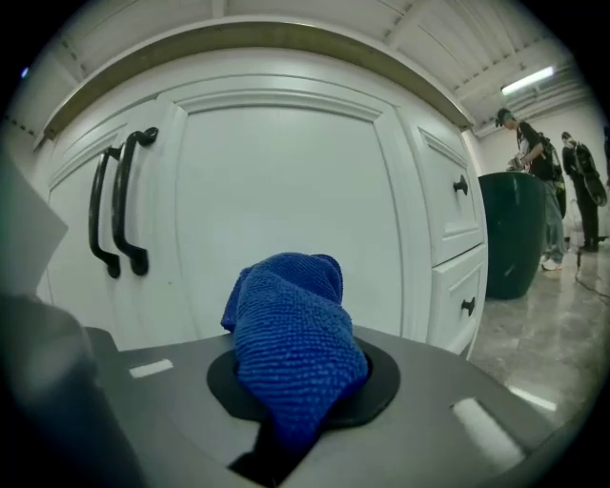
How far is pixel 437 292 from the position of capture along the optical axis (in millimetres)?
145

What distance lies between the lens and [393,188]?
137 mm

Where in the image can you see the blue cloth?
[294, 329]

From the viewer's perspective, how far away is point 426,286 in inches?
5.75
